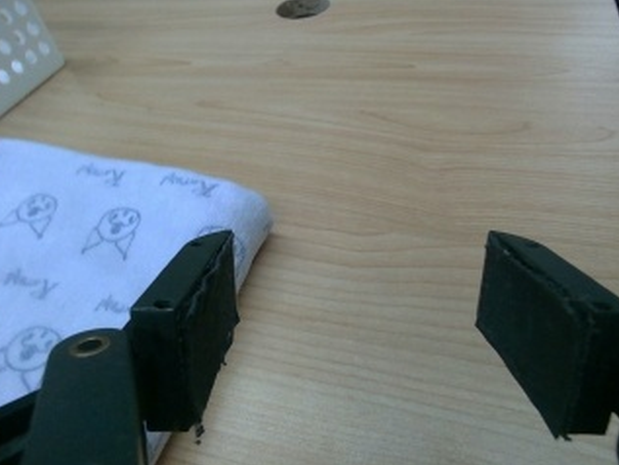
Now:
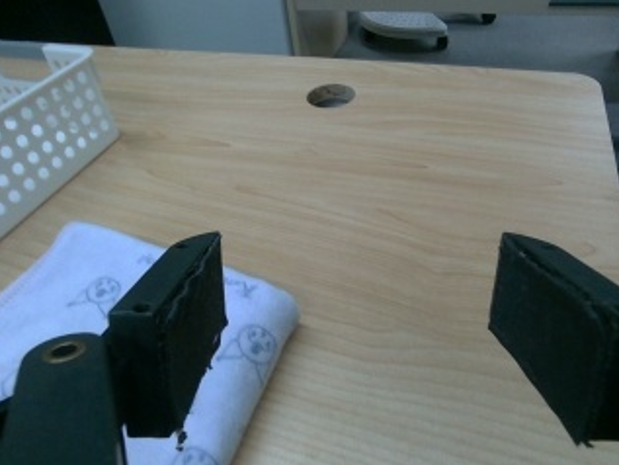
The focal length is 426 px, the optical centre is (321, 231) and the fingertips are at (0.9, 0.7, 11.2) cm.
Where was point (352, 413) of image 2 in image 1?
[340, 324]
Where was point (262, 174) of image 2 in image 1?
[228, 88]
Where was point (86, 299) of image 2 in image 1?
[16, 220]
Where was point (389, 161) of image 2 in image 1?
[371, 64]
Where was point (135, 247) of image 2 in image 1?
[73, 158]
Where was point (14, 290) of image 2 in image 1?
out of view
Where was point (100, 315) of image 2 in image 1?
[33, 235]
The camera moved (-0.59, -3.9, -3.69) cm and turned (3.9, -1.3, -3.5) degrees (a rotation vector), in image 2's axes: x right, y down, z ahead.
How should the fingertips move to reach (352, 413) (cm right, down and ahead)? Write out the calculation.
Same point in image 1: (340, 324)
Lens distortion: small
Corrected for the turn = (340, 324) rotated by (-3.9, 1.3, 3.5) degrees = (343, 356)
Parallax in y = 356 - 413 = -57 px
Pixels from centre = 356 - 231 = 125 px
Depth = (focal length * move down - pixels from centre * move ahead) / parallax = (426 * (-3.9) - 125 * (-3.69)) / (-57) = (-1661.4 - (-461.25)) / (-57) = -1200.15 / (-57) = 21.1 cm
Right of the camera = (x - centre x) * depth / focal length = (352 - 321) * 21.1 / 426 = 1.5 cm
Down from the camera = (y - centre y) * depth / focal length = (413 - 231) * 21.1 / 426 = 9.0 cm
From the fingertips = (right, down, depth) - fingertips = (1.5, 9.0, 21.1) - (0.9, 0.7, 11.2) = (0.6, 8.3, 9.9) cm
Would the fingertips close on that exact spot? no
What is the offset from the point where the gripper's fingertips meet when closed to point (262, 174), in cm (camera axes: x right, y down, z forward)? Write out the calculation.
Same point in image 1: (228, 88)
Lens distortion: small
Corrected for the turn = (228, 88) rotated by (-3.9, 1.3, 3.5) degrees = (248, 115)
Parallax in y = 115 - 174 = -59 px
Pixels from centre = 115 - 231 = -116 px
Depth = (focal length * move down - pixels from centre * move ahead) / parallax = (426 * (-3.9) - (-116) * (-3.69)) / (-59) = (-1661.4 - 428.04) / (-59) = -2089.44 / (-59) = 35.4 cm
Right of the camera = (x - centre x) * depth / focal length = (262 - 321) * 35.4 / 426 = -4.9 cm
Down from the camera = (y - centre y) * depth / focal length = (174 - 231) * 35.4 / 426 = -4.7 cm
From the fingertips = (right, down, depth) - fingertips = (-4.9, -4.7, 35.4) - (0.9, 0.7, 11.2) = (-5.8, -5.4, 24.2) cm
Would the fingertips close on that exact spot? no
